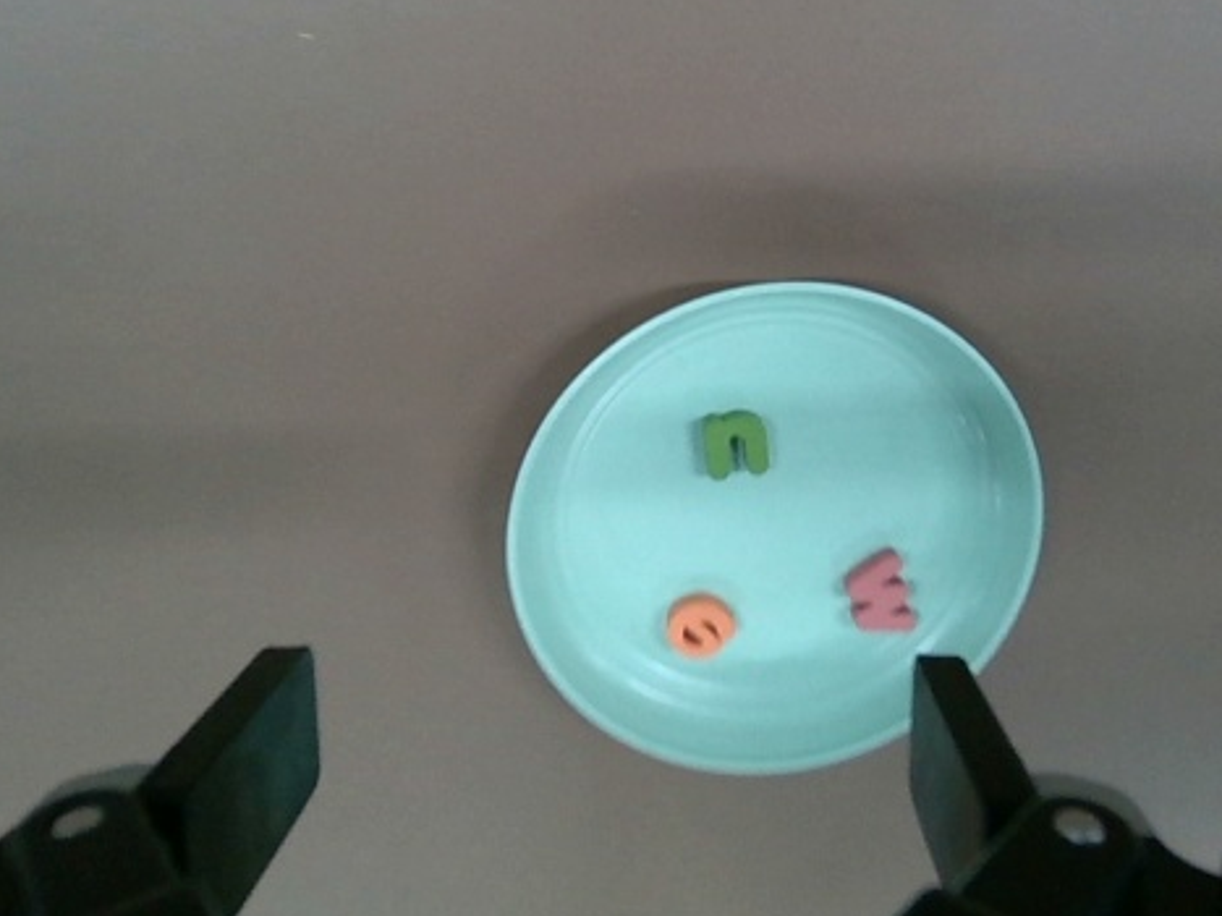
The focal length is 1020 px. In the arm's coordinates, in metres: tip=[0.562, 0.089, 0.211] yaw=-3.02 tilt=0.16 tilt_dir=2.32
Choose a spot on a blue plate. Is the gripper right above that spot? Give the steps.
Blue plate: at (901, 440)
Where the gripper would land: (601, 354)
Offset right in the picture ~ 0.113 m
Offset up in the picture ~ -0.046 m
Picture right, in the arm's axes = (cos(yaw), sin(yaw)) = (cos(-3.02), sin(-3.02)) = (-0.993, -0.121)
Picture up, in the arm's axes = (-sin(yaw), cos(yaw)) = (0.121, -0.993)
Move = offset right * picture right + offset up * picture up = 0.113 * (-0.993, -0.121) + (-0.046) * (0.121, -0.993) = (-0.118, 0.032) m
New position = tip + move = (0.562, 0.089) + (-0.118, 0.032) = (0.444, 0.121) m
Length of the move = sqrt((-0.118)**2 + 0.032**2) = 0.122 m
Lined up (within 0.02 m)? 0.122 >= 0.02, so no
